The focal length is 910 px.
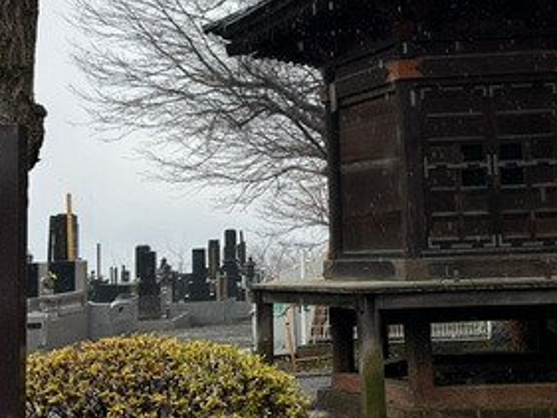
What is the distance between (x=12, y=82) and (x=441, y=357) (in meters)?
5.54

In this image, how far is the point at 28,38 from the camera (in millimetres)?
5342

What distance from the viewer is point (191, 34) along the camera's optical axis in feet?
60.0

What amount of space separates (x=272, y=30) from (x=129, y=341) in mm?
4171

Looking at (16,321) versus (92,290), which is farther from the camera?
(92,290)

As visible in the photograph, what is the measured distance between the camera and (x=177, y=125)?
19190 millimetres

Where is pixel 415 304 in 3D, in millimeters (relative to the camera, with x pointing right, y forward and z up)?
(1048, 7014, -714)

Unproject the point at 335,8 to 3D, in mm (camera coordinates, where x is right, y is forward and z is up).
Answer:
(471, 7334, 1640)

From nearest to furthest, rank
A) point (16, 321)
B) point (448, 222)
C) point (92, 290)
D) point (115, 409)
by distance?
point (16, 321) < point (115, 409) < point (448, 222) < point (92, 290)

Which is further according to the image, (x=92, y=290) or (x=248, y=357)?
(x=92, y=290)

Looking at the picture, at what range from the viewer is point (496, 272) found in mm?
7330

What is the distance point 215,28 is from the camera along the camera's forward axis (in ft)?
28.6

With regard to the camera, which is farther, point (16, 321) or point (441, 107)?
point (441, 107)

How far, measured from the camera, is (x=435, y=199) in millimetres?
7548

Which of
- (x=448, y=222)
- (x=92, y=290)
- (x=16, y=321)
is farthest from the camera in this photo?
(x=92, y=290)

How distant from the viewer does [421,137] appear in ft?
24.7

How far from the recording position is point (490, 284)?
6.89m

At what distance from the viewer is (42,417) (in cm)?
442

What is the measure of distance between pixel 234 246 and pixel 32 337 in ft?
42.9

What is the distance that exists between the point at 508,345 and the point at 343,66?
6456 mm

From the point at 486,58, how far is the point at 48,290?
18.7m

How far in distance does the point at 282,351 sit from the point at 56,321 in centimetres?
499

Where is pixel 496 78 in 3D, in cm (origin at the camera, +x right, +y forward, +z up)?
(183, 745, 109)
